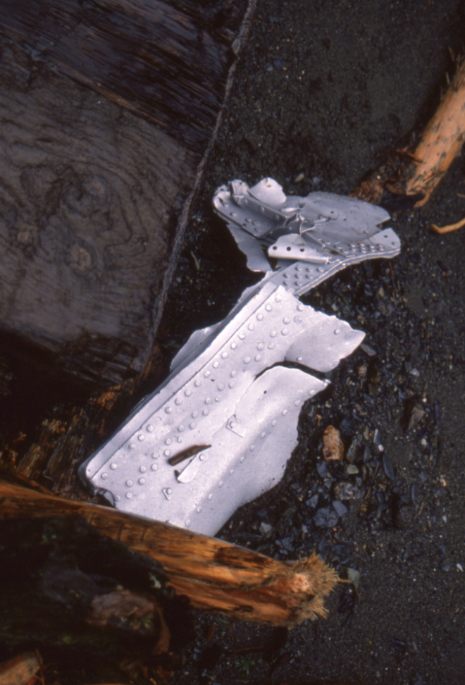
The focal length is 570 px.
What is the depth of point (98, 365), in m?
0.475
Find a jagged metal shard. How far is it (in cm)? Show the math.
Pixel: (243, 365)
Edge pixels: (156, 517), (342, 199)
Span in the image = √((342 - 156)² + (517 - 199)²) = 368 px
Real span ≈ 42.0 cm
Distance = focal length × real span / span in the image = 570 × 42.0 / 368 = 65.1 cm
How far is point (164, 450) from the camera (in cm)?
59.2
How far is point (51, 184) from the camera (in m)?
0.472
